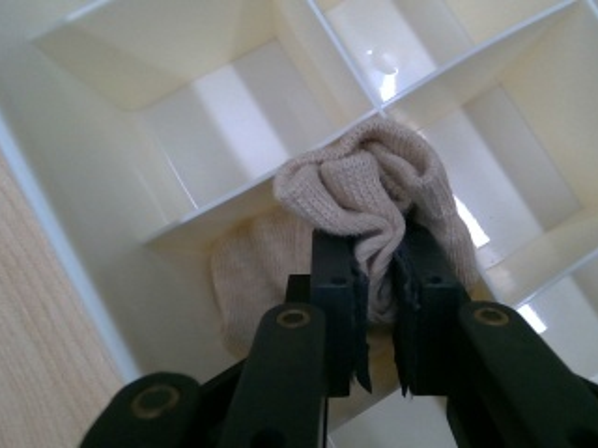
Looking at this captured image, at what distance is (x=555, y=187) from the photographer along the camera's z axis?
13.9 cm

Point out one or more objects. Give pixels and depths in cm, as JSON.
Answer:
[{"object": "tray", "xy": [49, 232], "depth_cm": 6.7}, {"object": "beige knitted cloth", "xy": [367, 191], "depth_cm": 8.4}]

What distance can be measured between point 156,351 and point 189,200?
0.259 ft

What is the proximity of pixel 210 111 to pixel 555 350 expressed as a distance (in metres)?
0.147

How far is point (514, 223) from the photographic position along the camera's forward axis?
13.9 centimetres

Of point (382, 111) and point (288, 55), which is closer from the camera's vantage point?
point (382, 111)

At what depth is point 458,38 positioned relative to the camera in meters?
0.147

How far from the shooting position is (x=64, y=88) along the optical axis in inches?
4.16

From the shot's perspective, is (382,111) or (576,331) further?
(576,331)

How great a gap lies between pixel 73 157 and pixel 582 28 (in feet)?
0.425

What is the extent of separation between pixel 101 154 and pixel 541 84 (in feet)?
0.437

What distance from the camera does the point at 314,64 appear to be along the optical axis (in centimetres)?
12.6

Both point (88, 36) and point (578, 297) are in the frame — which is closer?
point (88, 36)

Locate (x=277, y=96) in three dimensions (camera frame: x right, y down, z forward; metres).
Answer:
(-0.008, -0.046, 0.148)

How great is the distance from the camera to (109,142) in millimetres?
116

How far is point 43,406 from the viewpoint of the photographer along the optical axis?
140 millimetres

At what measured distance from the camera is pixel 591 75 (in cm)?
10.8

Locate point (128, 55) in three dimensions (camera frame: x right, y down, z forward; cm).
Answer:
(-4.9, -4.9, 12.2)
